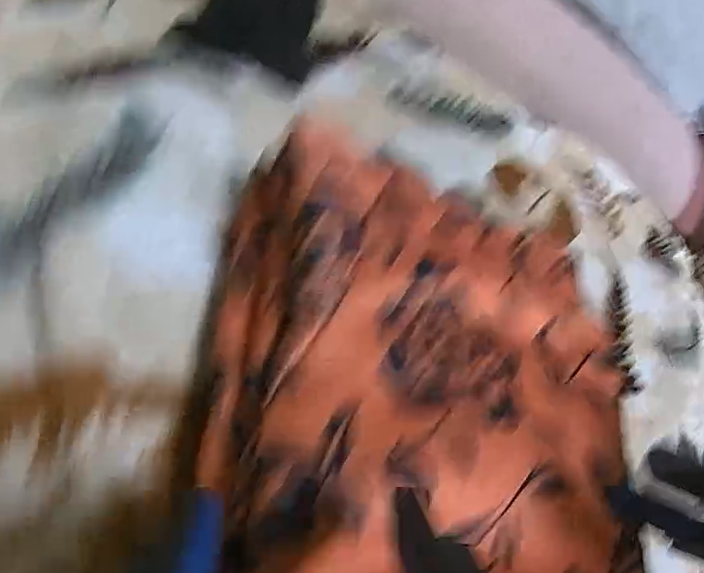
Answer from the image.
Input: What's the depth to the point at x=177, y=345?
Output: Roughly 18.8cm
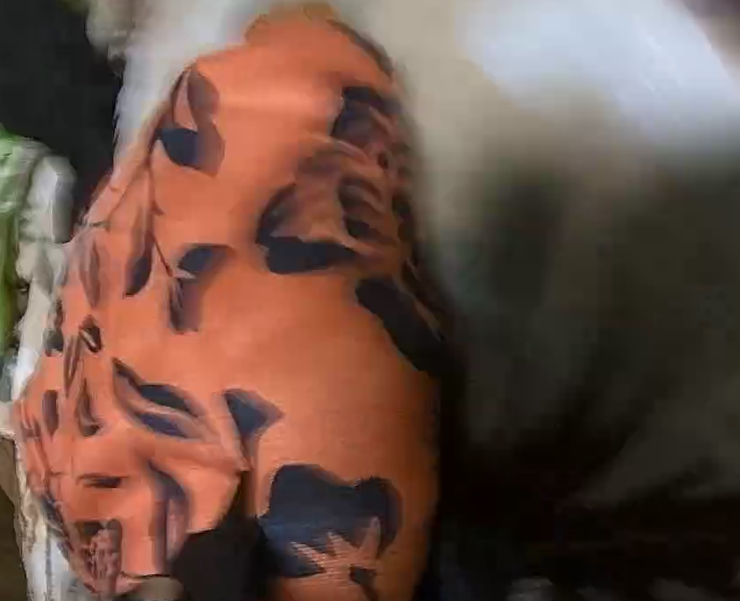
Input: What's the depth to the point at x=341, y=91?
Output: Roughly 12.5cm
